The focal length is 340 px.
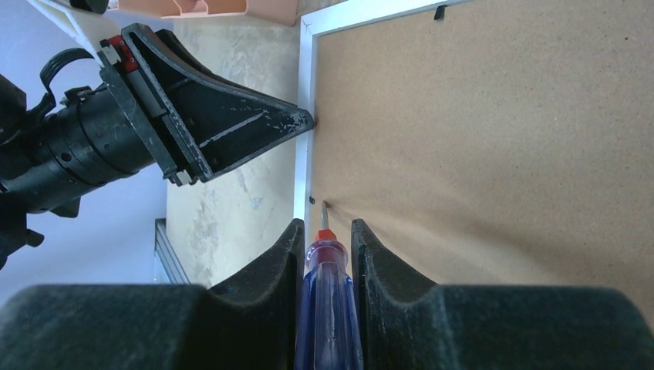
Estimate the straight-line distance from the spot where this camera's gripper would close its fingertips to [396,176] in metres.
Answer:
0.062

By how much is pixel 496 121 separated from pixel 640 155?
53mm

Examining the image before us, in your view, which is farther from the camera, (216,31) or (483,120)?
(216,31)

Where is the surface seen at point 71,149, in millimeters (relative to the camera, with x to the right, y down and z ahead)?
(-165, -26, 208)

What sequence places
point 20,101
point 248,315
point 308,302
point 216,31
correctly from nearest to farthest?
point 248,315 → point 308,302 → point 20,101 → point 216,31

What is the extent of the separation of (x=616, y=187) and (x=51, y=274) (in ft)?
2.665

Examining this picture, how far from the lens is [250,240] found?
0.371 metres

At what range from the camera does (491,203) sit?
0.153m

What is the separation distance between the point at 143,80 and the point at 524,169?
0.213 metres

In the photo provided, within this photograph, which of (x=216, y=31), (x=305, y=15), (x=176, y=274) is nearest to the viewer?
(x=305, y=15)

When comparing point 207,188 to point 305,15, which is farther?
point 207,188

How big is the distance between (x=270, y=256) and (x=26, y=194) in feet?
0.708

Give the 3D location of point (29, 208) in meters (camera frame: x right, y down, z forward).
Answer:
(-0.204, 0.012, 0.223)

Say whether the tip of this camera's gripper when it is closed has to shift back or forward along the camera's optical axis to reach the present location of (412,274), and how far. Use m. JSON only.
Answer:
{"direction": "back", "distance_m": 0.064}

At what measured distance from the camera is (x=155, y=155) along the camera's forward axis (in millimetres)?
208

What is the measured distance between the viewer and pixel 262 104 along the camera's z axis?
8.90 inches

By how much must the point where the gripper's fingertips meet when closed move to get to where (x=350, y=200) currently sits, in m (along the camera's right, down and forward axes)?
(0.013, -0.009, 0.074)

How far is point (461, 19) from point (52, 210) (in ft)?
0.969

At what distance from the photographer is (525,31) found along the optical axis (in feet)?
0.468

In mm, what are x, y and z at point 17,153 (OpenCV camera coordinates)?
(-195, -23, 204)

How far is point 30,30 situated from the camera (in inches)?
17.56

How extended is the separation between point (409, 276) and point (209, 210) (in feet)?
1.388

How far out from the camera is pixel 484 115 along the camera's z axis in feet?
0.518

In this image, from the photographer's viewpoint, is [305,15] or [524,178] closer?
[524,178]

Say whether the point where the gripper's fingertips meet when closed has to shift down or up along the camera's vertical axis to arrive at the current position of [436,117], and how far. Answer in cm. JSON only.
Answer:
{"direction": "up", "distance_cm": 5.4}

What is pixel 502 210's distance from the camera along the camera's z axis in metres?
0.149

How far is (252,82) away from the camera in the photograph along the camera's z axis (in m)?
0.334
